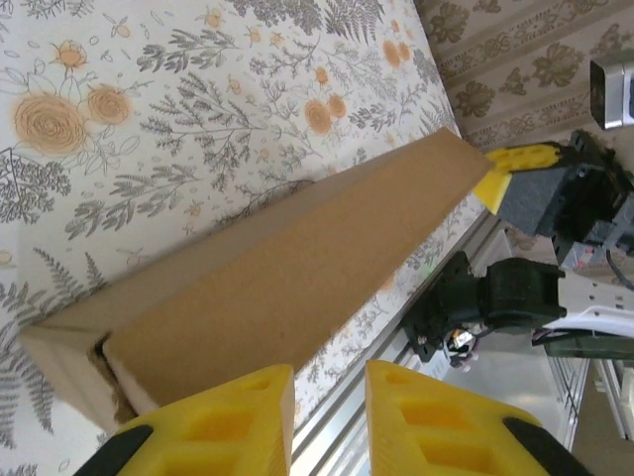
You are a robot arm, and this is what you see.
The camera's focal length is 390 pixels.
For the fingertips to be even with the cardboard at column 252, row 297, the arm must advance 4.7 centimeters.
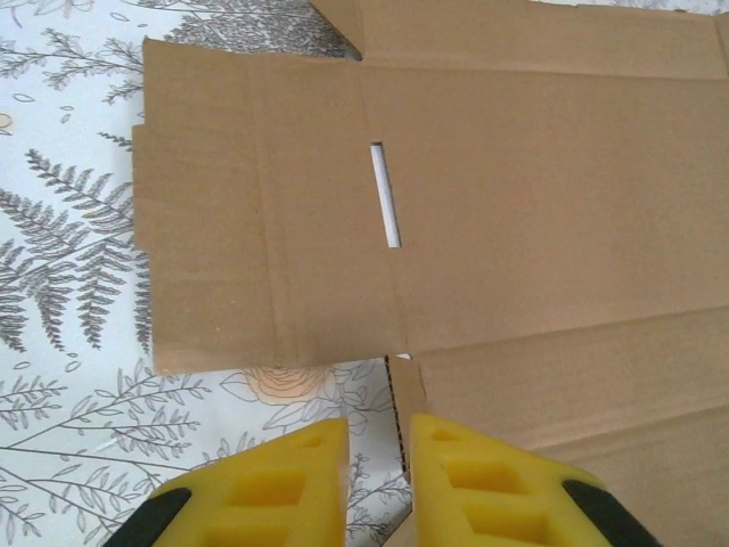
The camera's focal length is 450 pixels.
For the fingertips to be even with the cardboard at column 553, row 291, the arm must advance 13.3 centimeters.
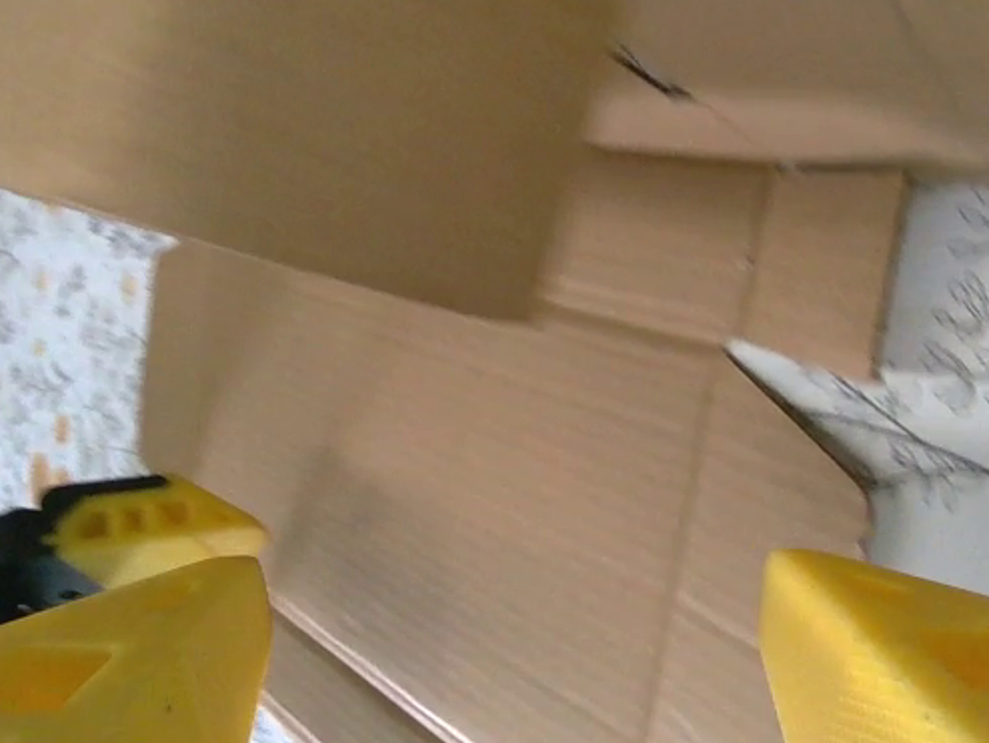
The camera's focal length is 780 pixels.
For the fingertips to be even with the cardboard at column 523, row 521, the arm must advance 12.8 centimeters.
